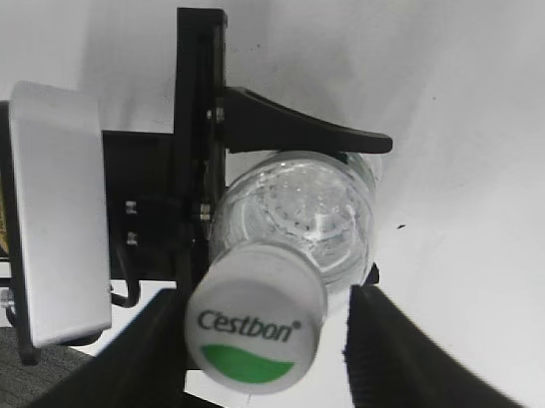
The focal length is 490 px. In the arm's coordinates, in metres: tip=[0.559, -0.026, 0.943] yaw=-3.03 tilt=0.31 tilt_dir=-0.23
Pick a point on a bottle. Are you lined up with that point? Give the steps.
Bottle: at (270, 291)
Going straight down, the gripper lands at: (269, 323)
Error right in the picture ≈ 0.003 m
Error up in the picture ≈ 0.015 m
Picture right, in the arm's axes = (cos(yaw), sin(yaw)) = (cos(-3.03), sin(-3.03)) = (-0.994, -0.111)
Picture up, in the arm's axes = (-sin(yaw), cos(yaw)) = (0.111, -0.994)
Move = error right × picture right + error up × picture up = 0.003 × (-0.994, -0.111) + 0.015 × (0.111, -0.994) = (-0.001, -0.015) m
Target = tip + move = (0.559, -0.026) + (-0.001, -0.015) = (0.558, -0.041) m
Length of the move = √((-0.001)² + (-0.015)²) = 0.015 m
Lined up (within 0.02 m)? 0.015 < 0.02, so yes
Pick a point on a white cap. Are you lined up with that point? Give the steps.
White cap: at (257, 308)
Going straight down, the gripper lands at: (269, 323)
Error right in the picture ≈ 0.000 m
Error up in the picture ≈ 0.010 m
Picture right, in the arm's axes = (cos(yaw), sin(yaw)) = (cos(-3.03), sin(-3.03)) = (-0.994, -0.111)
Picture up, in the arm's axes = (-sin(yaw), cos(yaw)) = (0.111, -0.994)
Move = error right × picture right + error up × picture up = 0.000 × (-0.994, -0.111) + 0.010 × (0.111, -0.994) = (0.001, -0.010) m
Target = tip + move = (0.559, -0.026) + (0.001, -0.010) = (0.560, -0.036) m
Length of the move = √(0.001² + (-0.010)²) = 0.010 m
Lined up (within 0.02 m)? 0.010 < 0.02, so yes
